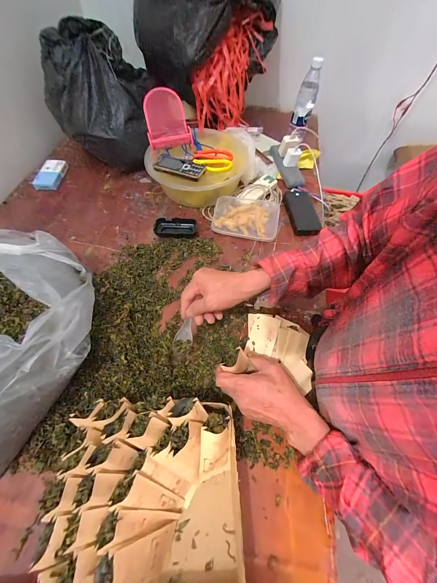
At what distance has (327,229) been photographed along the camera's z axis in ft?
1.252

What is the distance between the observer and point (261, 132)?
813 mm

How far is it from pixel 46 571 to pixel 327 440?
0.351m

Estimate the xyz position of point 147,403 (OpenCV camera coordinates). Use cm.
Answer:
(-10.3, 16.2, 34.0)

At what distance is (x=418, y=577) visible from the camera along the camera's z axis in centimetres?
22.1

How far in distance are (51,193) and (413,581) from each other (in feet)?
3.277

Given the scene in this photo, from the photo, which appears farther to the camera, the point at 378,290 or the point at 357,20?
the point at 357,20

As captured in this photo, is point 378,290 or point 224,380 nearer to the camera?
point 378,290

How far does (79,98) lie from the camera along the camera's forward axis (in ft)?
2.061

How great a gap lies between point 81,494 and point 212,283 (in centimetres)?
31.9

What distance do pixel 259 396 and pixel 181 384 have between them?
0.522 ft

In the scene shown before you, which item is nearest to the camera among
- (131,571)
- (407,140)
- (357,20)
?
(131,571)

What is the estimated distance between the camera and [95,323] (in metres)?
0.442

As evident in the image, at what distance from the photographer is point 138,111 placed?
69.6 centimetres

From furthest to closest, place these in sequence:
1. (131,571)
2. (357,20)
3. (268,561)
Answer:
(357,20), (268,561), (131,571)

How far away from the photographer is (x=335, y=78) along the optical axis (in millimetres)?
722

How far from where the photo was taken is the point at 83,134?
2.224 ft

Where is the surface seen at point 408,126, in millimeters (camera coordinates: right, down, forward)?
(719, -626, 888)

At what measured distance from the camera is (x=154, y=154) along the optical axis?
24.74 inches

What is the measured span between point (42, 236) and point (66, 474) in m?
0.385

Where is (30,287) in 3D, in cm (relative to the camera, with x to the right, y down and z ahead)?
(-29.2, -0.7, 36.4)

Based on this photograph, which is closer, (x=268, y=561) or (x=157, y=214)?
(x=268, y=561)

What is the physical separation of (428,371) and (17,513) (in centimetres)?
57.6
